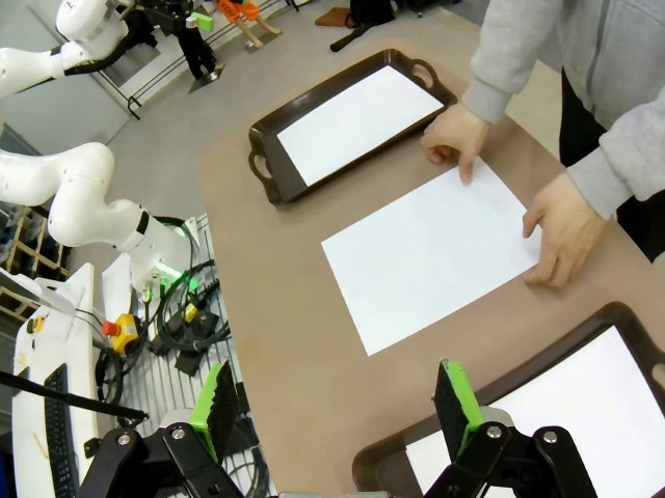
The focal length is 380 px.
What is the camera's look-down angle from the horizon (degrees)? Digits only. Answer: 52
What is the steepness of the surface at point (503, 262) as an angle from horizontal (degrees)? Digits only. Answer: 0
